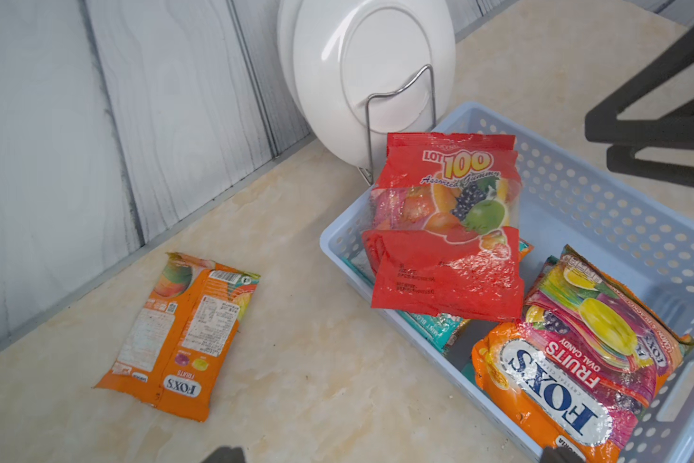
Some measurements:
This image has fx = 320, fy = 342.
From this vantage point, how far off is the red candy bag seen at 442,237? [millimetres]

That's 265 mm.

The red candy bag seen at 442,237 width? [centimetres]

roughly 12.1 cm

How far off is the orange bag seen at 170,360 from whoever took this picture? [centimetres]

Roughly 35.2 cm from the viewpoint.

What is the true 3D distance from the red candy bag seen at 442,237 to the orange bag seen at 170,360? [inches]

The distance is about 12.6 in.

